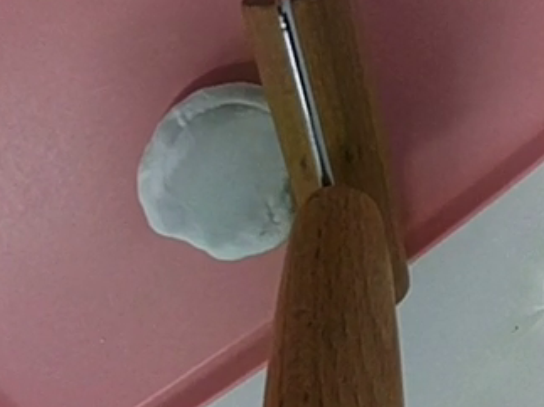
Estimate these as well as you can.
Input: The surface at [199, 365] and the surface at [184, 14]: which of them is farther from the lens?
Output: the surface at [199, 365]
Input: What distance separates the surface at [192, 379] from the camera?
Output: 22.2 centimeters
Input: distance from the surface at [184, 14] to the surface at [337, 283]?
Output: 10.5 centimeters
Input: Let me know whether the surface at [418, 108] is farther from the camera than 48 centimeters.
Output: no
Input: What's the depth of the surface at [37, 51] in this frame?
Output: 17.0 centimeters
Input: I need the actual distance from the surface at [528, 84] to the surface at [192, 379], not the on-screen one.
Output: 17.5 centimeters
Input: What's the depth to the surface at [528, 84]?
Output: 20.6 centimeters
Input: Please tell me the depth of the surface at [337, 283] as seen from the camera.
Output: 11.4 centimeters
